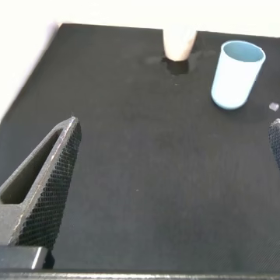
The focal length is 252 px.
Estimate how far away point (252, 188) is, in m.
0.349
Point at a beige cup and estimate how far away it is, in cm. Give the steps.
Location: (180, 43)
Endpoints: (179, 26), (179, 61)
Size in the image = 61 - 26 = 35 px
Actual size ≈ 7.4 cm
Depth = focal length * actual size / size in the image = 252 * 7.4 / 35 = 53.3 cm
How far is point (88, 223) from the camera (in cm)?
30.8
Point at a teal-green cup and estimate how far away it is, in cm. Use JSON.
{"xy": [237, 71], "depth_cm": 39.3}
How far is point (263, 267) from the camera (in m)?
0.280
